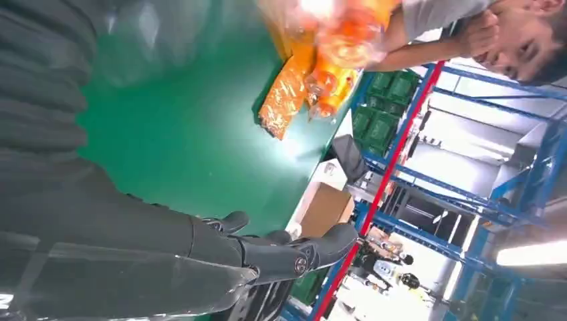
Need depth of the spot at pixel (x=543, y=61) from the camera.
75.9 centimeters
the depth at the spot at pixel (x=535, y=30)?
74.0 centimeters
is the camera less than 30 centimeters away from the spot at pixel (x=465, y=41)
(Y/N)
N
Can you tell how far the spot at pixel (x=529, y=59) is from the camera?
76.8 centimeters
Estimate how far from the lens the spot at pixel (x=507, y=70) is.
81.4 centimeters
